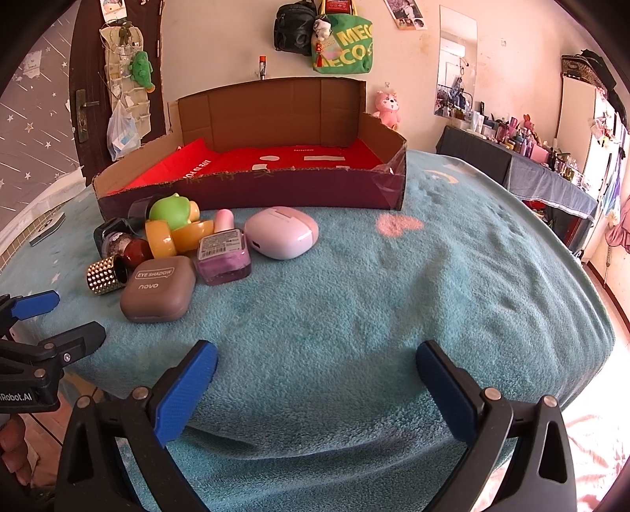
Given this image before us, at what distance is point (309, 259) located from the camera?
0.536ft

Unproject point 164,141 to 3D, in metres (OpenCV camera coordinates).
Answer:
(-0.270, -0.234, 0.320)

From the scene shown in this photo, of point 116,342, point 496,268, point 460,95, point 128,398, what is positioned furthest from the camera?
point 460,95

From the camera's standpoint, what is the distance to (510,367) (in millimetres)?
94

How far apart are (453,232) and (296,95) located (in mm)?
348

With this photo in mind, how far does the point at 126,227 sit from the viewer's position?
0.560ft

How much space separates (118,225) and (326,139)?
1.200ft

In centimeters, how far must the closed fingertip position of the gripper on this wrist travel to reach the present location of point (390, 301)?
4.7

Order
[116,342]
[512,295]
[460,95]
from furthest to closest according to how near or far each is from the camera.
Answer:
[460,95]
[512,295]
[116,342]

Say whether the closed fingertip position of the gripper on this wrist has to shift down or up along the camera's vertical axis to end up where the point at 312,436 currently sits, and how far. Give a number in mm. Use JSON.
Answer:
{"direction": "down", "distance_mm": 30}

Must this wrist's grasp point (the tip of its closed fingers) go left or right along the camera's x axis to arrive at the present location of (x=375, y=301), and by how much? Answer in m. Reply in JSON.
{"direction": "right", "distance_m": 0.033}

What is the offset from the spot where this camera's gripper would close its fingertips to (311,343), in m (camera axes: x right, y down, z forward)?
(-0.003, -0.002, -0.014)

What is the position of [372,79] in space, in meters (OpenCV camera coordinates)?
(0.327, -1.123, 1.036)

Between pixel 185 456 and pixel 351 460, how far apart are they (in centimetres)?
7.4

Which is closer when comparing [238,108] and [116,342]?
[116,342]

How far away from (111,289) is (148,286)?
5.5cm

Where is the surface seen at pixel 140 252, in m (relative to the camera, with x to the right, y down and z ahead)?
(-0.130, -0.016, 0.144)

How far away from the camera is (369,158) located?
29.5cm

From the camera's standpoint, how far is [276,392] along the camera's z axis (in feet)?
0.312

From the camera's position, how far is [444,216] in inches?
8.61

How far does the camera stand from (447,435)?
0.250 ft

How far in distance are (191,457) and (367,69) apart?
1478mm

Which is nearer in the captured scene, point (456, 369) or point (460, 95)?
point (456, 369)

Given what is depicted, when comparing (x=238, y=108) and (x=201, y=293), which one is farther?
(x=238, y=108)

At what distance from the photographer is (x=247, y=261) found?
0.150 metres

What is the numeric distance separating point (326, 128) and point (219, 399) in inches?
17.06

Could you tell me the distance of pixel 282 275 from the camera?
15.1 cm
